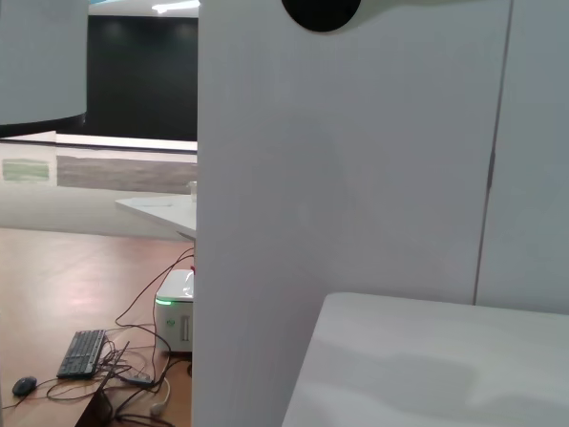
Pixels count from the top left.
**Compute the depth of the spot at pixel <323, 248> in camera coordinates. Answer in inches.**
about 31.0 inches

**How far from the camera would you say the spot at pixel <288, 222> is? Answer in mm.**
about 784 millimetres

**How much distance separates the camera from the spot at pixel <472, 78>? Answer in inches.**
about 28.1 inches

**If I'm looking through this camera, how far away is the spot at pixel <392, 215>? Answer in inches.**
about 30.1 inches

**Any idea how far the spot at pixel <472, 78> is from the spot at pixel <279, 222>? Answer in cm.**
about 30.5 centimetres

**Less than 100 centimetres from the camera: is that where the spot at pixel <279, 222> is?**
yep

